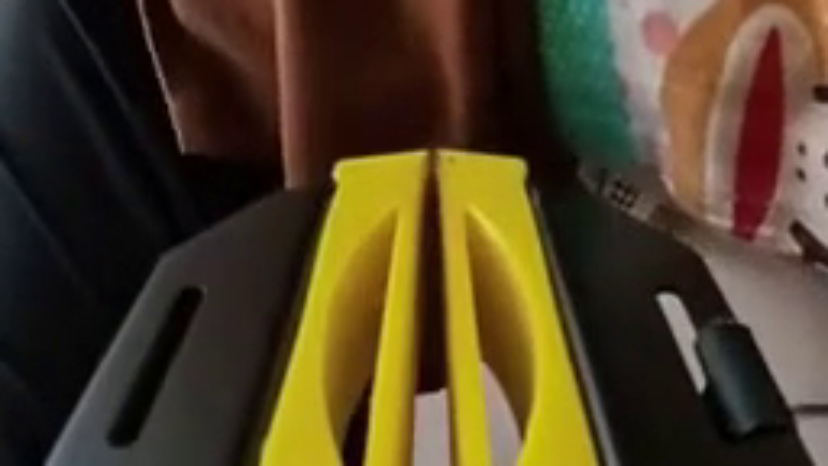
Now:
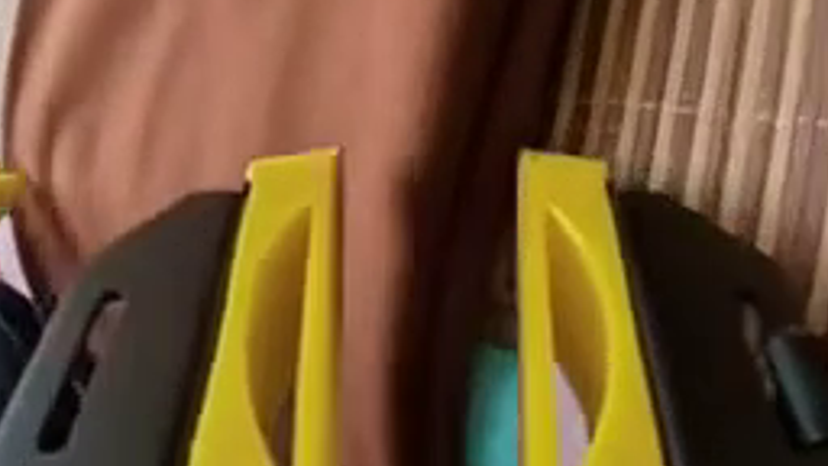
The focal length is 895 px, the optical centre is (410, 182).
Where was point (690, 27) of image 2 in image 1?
out of view
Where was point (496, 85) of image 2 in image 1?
out of view
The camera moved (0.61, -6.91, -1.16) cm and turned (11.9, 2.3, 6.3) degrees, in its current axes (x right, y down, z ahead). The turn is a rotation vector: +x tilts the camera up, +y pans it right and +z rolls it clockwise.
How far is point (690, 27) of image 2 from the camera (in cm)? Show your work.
In image 1: out of view, so can't triangulate
Depth ≈ 16.4 cm
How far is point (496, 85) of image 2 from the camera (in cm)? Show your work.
In image 1: out of view, so can't triangulate
Depth ≈ 18.3 cm
